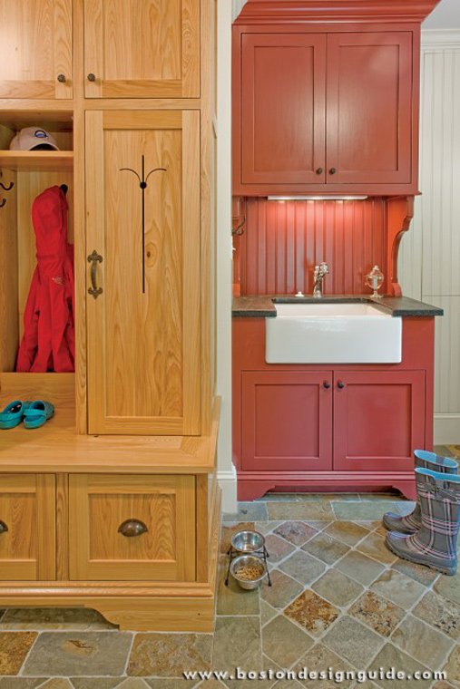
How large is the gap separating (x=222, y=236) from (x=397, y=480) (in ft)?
4.87

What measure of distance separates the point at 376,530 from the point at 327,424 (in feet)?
1.87

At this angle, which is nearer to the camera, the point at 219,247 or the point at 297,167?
the point at 219,247

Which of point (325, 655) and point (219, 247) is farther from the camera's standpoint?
point (219, 247)

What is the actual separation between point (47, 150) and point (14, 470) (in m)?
1.19

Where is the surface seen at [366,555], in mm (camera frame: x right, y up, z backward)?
(541, -838, -2244)

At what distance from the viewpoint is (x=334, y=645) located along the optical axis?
1.70 m

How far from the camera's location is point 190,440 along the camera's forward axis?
1.98 meters

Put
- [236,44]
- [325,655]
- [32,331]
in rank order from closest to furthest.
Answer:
1. [325,655]
2. [32,331]
3. [236,44]

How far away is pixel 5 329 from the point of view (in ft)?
7.86

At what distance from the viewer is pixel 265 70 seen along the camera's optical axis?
305cm

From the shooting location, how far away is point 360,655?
166cm

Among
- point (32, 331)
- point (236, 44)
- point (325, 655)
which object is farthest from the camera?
point (236, 44)

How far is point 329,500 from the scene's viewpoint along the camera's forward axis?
9.18 feet

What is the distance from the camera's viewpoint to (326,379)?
9.21ft

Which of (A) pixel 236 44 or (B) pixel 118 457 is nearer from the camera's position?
(B) pixel 118 457

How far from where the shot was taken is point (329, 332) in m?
2.77

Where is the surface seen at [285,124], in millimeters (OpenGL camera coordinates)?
(303, 1205, -3094)

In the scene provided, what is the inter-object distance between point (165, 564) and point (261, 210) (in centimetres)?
227

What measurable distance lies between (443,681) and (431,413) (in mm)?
1444

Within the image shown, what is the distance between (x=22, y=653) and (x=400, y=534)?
1486mm

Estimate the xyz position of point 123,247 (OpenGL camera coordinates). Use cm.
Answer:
(-37, 34, -196)

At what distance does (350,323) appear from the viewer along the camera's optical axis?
2754 millimetres
